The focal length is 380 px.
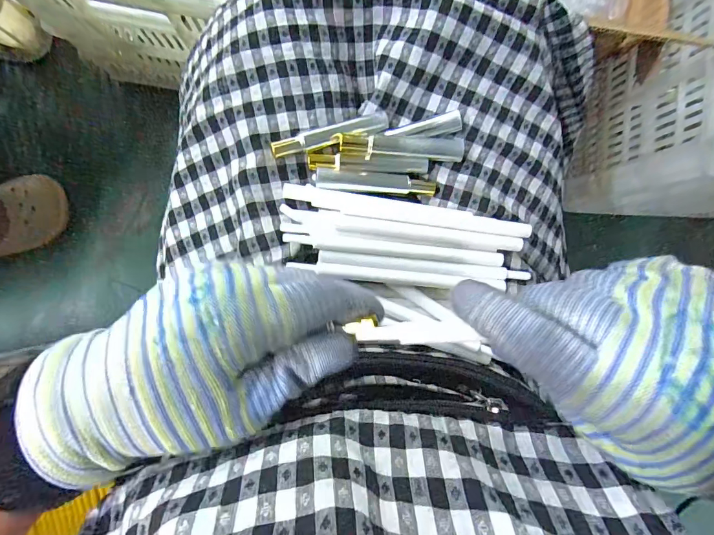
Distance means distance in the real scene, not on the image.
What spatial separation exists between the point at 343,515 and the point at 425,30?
28.3cm

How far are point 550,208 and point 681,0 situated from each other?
36.8cm

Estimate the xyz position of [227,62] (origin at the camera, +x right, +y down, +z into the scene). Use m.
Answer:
(-0.090, -0.143, 0.267)

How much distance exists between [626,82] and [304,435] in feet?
2.040

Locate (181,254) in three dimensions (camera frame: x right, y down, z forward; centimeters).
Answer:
(-13.3, -1.0, 29.0)

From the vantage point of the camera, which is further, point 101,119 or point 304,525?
point 101,119

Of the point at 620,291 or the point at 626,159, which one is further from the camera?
the point at 626,159

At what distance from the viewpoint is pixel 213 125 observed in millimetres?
276

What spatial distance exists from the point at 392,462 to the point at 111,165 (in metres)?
0.668

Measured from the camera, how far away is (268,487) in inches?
5.82

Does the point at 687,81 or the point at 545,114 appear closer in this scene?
the point at 545,114

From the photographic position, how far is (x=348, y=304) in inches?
6.95

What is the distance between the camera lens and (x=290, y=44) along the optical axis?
26.6 cm

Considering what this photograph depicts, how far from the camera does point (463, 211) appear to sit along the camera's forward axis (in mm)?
281

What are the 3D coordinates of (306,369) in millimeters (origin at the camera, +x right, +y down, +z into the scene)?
(-23, 46, 172)

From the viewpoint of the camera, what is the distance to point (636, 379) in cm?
13.7

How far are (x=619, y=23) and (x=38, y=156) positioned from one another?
0.801m

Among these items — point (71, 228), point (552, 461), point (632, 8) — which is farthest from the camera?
point (71, 228)

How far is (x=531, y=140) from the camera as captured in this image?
289 millimetres

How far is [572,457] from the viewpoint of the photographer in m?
0.181

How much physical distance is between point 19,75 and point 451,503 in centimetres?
79.2

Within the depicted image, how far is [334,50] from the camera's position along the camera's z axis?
0.920 feet

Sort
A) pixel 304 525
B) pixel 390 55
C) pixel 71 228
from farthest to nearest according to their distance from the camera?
pixel 71 228 > pixel 390 55 > pixel 304 525
